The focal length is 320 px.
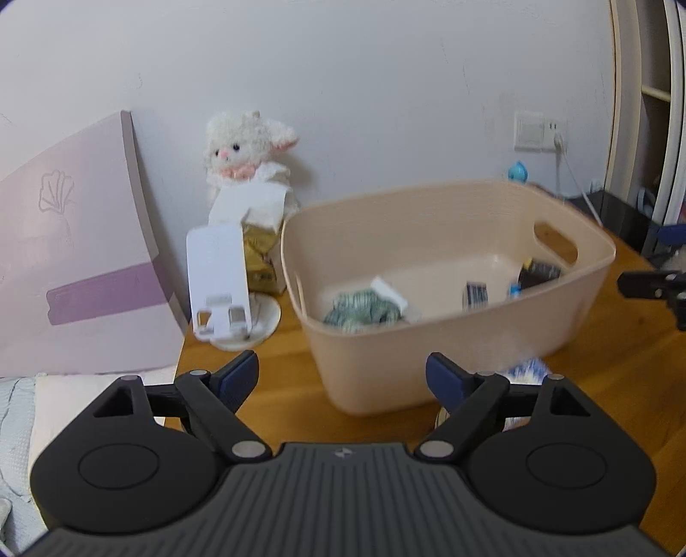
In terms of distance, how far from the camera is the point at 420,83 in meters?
0.509

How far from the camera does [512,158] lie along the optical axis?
62.1 centimetres

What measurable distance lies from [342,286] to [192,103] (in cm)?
42.8

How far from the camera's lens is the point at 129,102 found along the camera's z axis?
42.7 cm

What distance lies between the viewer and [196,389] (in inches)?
3.37

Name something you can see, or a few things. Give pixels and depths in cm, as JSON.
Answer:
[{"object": "white phone stand", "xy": [221, 283], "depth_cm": 30.6}, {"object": "plush lamb", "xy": [249, 150], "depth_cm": 44.1}, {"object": "beige tub", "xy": [429, 343], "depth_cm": 18.9}, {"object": "wooden table", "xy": [609, 377], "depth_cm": 23.4}, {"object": "crumpled green cloth", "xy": [360, 306], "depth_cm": 33.1}]

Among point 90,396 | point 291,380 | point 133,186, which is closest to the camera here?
point 291,380

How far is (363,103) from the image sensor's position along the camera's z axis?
0.520 metres

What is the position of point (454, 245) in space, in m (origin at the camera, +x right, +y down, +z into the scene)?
(0.140, -0.045, 0.391)

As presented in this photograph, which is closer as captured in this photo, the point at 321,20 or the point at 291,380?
the point at 291,380

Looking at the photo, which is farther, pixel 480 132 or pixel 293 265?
pixel 480 132

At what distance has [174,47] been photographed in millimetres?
392

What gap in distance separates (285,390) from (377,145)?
47.5cm

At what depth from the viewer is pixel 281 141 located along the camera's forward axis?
46.2 centimetres

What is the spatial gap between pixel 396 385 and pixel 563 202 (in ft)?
2.008

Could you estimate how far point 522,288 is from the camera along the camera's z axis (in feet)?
1.049

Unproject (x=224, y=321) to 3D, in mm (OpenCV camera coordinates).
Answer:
(-120, 41, 304)

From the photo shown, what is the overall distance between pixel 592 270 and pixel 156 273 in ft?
2.098
